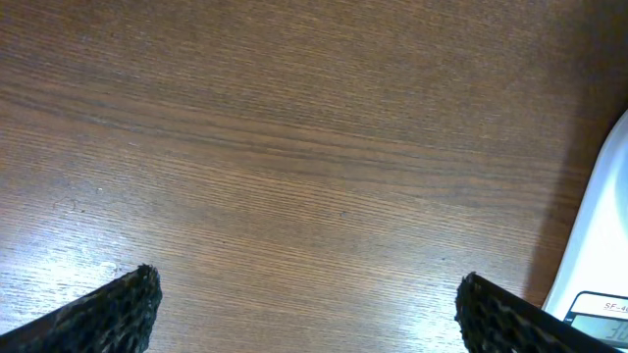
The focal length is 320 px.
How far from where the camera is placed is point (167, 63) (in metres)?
0.194

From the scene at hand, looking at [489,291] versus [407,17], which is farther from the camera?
[407,17]

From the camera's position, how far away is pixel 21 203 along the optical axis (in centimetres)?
20.5

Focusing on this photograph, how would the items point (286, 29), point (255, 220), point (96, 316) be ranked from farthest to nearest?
point (255, 220) → point (286, 29) → point (96, 316)

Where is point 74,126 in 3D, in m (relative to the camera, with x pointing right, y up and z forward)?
(-0.151, 0.032, 0.198)

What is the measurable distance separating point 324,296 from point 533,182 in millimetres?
166

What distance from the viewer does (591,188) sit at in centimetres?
20.6

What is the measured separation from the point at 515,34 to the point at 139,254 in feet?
0.937

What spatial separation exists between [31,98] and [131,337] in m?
0.191

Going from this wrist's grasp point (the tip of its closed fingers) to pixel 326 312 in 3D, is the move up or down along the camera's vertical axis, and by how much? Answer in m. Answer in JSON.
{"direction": "down", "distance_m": 0.064}

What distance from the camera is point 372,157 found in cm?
21.0

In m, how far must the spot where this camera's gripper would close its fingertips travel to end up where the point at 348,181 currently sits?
0.124

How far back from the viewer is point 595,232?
0.203 metres

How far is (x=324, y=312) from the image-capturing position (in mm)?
229

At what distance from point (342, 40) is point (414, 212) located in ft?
0.400

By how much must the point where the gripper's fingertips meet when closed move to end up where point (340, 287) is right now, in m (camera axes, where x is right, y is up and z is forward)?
(0.019, -0.045, 0.131)

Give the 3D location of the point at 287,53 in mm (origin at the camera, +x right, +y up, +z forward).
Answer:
(-17, 76, 197)

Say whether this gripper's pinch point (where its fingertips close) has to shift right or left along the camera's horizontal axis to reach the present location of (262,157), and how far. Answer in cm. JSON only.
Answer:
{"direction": "left", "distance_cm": 3.3}

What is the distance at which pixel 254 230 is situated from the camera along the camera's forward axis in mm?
216

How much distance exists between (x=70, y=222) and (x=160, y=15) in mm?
146

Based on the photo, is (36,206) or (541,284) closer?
(36,206)

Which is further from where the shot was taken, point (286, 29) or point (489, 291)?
point (286, 29)

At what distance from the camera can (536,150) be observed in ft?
0.703

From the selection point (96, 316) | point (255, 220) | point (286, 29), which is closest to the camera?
point (96, 316)

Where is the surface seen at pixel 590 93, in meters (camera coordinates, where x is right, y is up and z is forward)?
(0.183, 0.055, 0.209)

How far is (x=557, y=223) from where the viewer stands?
0.224 metres
